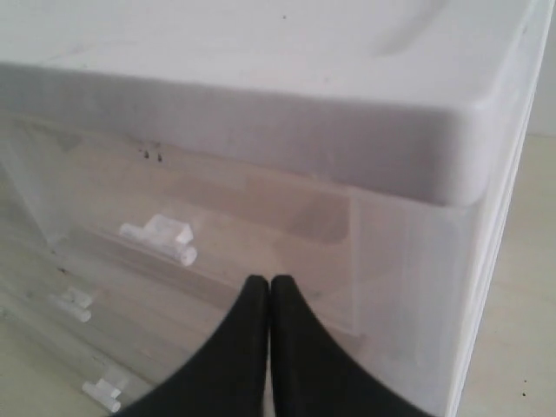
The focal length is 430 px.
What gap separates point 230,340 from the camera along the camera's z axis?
82 mm

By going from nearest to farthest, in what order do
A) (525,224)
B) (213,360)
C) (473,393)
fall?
(213,360) < (473,393) < (525,224)

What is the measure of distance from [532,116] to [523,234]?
0.183 metres

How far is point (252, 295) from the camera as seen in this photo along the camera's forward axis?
10.1cm

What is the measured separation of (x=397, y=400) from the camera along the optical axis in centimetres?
6.4

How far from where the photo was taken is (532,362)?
27.1cm

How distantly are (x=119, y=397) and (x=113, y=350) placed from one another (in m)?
0.039

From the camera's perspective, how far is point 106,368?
0.308 meters

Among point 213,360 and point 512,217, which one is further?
point 512,217

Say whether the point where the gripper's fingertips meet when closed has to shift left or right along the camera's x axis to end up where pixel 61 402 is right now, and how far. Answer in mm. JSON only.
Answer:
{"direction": "left", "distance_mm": 145}

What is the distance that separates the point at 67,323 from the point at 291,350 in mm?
326

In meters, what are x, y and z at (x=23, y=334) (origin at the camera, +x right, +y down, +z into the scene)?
(-0.203, 0.113, 0.346)

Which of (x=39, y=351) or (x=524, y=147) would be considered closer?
(x=39, y=351)

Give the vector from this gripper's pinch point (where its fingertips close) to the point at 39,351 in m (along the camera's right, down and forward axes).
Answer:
(-0.181, 0.089, 0.210)

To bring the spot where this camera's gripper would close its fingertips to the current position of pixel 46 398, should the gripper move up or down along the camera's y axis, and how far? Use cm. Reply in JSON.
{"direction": "down", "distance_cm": 10.8}

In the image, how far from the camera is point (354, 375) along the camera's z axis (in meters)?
0.071

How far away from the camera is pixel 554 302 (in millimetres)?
305

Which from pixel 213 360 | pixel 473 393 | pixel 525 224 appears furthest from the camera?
pixel 525 224

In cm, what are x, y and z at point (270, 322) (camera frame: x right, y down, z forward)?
(-0.1, 2.9, 9.7)

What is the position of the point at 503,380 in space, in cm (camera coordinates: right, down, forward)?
(13.8, 11.4, 26.4)

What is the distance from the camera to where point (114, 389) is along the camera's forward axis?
29.3 centimetres

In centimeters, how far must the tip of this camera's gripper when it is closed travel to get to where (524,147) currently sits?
45.5

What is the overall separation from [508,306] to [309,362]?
28.7cm

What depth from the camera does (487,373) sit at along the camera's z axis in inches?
10.60

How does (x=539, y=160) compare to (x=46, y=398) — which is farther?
(x=539, y=160)

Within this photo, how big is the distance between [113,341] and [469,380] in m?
0.248
